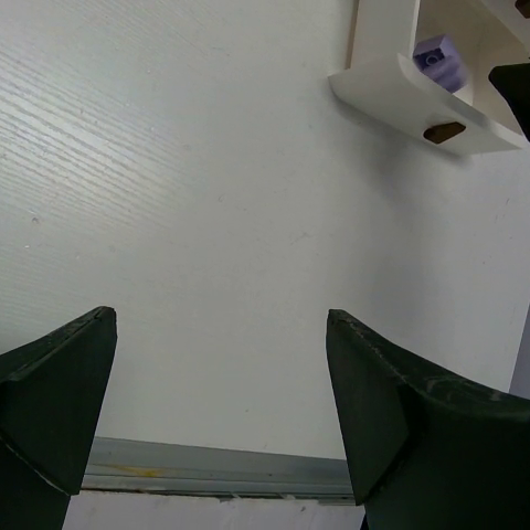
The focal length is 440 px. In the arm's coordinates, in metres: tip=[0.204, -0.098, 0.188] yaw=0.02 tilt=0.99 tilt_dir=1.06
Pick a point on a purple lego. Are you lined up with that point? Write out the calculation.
Purple lego: pixel (437, 60)
Spot straight below the gripper: (66, 277)
Error right in the image ≈ 0.373 m
Error up in the image ≈ 0.214 m
Image right, in the arm's axes = (cos(yaw), sin(yaw)) = (cos(0.02), sin(0.02)) = (1.000, 0.020)
Image up, in the arm's axes = (-sin(yaw), cos(yaw)) = (-0.020, 1.000)
Move = error right × image right + error up × image up = 0.373 × (1.000, 0.020) + 0.214 × (-0.020, 1.000) = (0.369, 0.221) m
New position = tip + move = (0.204, -0.098) + (0.369, 0.221) = (0.573, 0.123) m
Length of the move = √(0.369² + 0.221²) = 0.430 m
Lined up (within 0.02 m)? 0.430 ≥ 0.02, so no
